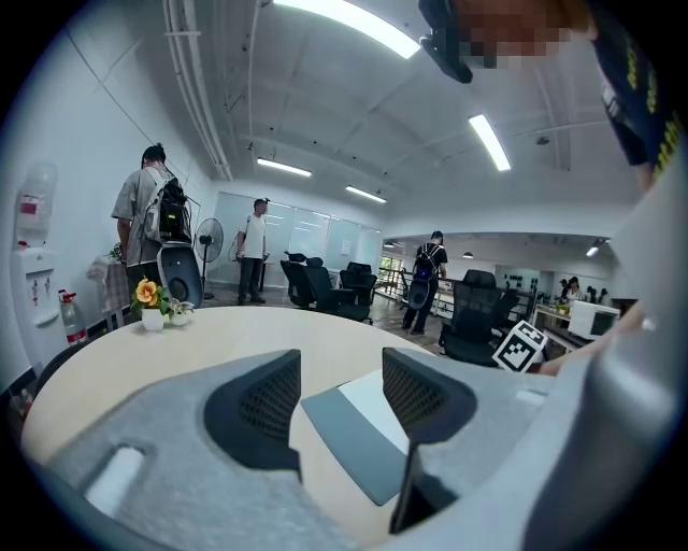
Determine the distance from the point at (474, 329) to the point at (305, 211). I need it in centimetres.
456.5
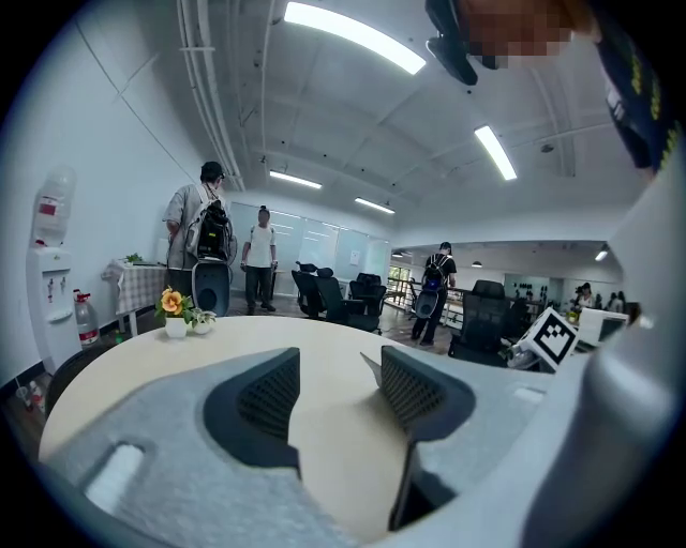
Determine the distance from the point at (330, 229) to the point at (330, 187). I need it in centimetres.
133.6
